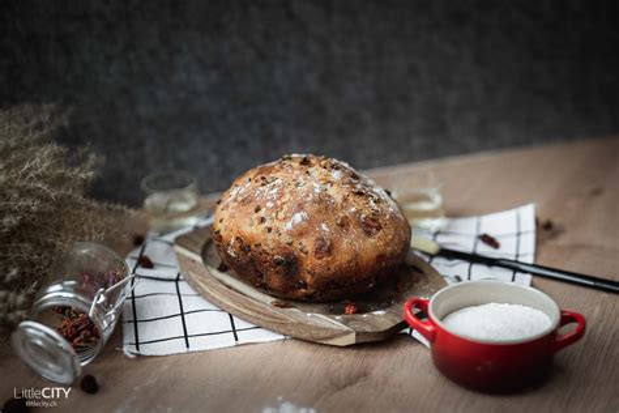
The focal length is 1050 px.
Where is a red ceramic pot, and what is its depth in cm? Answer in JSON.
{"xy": [487, 352], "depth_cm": 88.1}
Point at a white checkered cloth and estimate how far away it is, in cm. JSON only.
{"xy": [209, 326], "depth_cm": 102.2}
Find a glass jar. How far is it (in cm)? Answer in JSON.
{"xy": [73, 313], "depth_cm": 99.5}
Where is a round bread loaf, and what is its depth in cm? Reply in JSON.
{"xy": [308, 230], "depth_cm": 99.9}
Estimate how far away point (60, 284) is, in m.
0.94
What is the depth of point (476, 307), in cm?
95.1
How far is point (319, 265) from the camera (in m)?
0.99
